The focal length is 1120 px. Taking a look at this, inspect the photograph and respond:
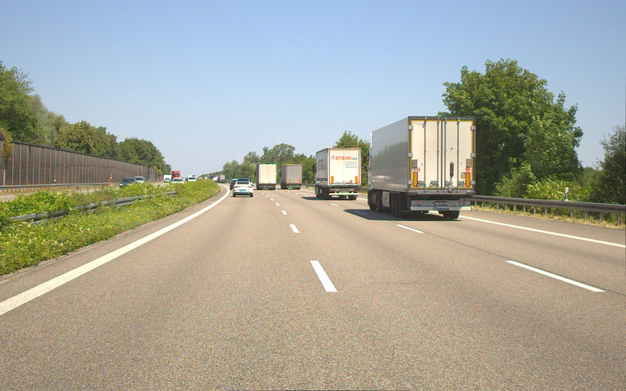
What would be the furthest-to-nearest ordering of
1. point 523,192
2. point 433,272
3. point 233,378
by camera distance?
point 523,192 > point 433,272 > point 233,378

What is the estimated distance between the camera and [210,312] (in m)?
12.7

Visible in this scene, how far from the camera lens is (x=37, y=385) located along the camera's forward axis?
26.8 feet

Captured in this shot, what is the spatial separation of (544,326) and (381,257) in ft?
33.7

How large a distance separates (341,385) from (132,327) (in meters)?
3.87

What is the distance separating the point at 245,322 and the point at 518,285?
564cm

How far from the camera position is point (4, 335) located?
1085 cm

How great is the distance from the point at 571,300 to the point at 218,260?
7.88 metres

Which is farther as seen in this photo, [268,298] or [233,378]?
[268,298]

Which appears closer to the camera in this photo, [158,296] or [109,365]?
[109,365]

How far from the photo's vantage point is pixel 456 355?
970 cm

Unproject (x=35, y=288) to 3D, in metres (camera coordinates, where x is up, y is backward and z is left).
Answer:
(-1.32, -15.41, 3.79)

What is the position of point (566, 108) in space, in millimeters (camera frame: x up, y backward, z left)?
(5074, -69015, -15798)

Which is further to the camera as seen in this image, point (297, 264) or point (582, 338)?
point (297, 264)

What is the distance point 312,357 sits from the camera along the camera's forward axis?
9.58 m

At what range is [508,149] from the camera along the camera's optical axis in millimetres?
69706

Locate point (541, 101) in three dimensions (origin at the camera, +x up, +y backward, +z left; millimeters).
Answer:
(5643, -70599, -14592)

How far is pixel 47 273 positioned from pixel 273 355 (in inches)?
357

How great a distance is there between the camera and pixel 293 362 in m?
9.35

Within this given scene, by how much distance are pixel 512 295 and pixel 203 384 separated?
7528 millimetres

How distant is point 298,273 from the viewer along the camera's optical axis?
59.2 ft

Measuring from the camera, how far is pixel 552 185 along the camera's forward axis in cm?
5593

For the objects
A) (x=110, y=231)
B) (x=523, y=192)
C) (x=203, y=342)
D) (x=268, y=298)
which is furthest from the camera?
(x=523, y=192)
